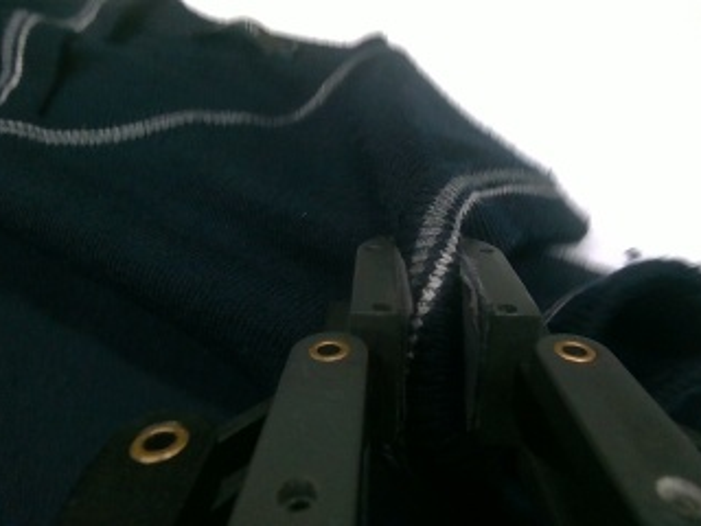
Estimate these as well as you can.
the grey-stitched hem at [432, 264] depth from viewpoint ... 92 millimeters
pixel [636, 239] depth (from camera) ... 161 millimeters
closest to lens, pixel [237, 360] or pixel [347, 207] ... pixel [237, 360]
